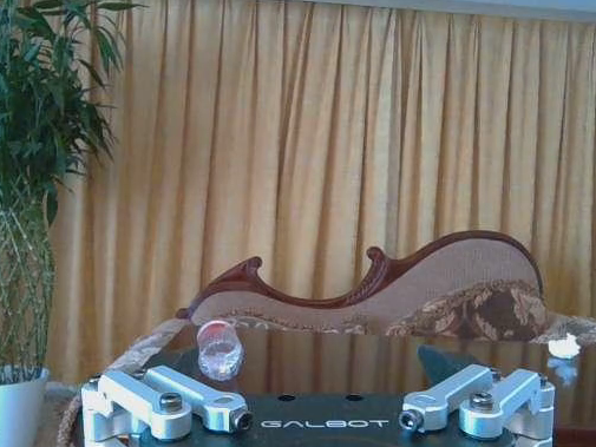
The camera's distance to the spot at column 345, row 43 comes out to 2.76 m.
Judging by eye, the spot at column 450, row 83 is 2.81 m from the camera.
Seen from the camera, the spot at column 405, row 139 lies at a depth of 2.78 m.
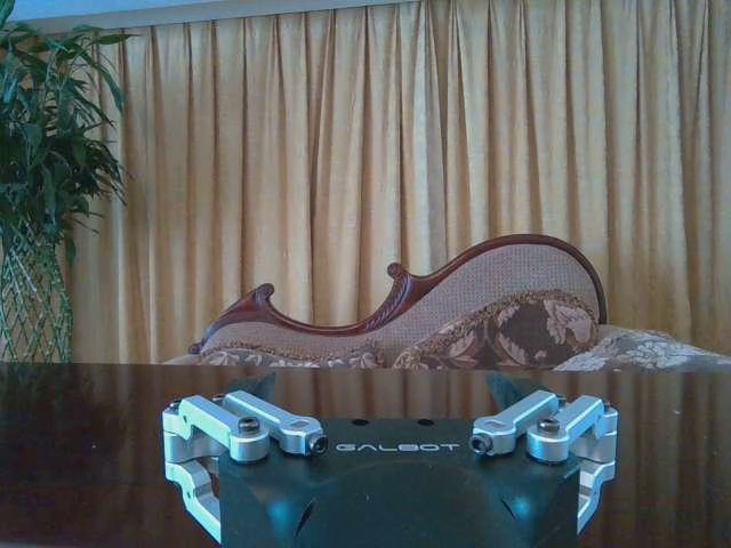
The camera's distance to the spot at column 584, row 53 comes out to 2.27 m.
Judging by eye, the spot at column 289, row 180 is 2.45 m from the camera.
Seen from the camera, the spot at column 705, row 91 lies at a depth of 2.21 m.
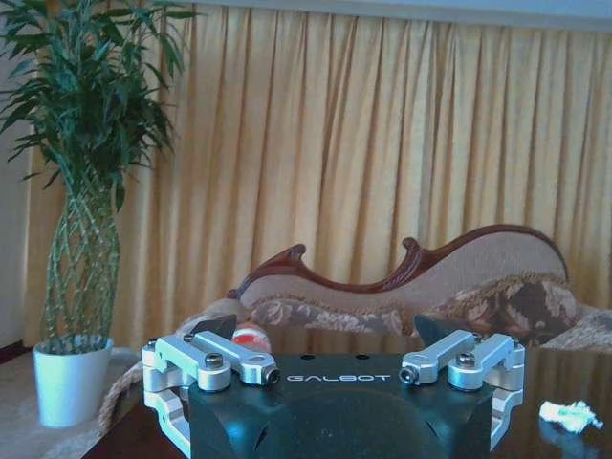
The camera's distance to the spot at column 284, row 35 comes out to 2.42 m.
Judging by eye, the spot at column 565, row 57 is 2.42 m from the camera.
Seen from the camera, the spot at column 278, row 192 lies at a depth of 2.45 m.
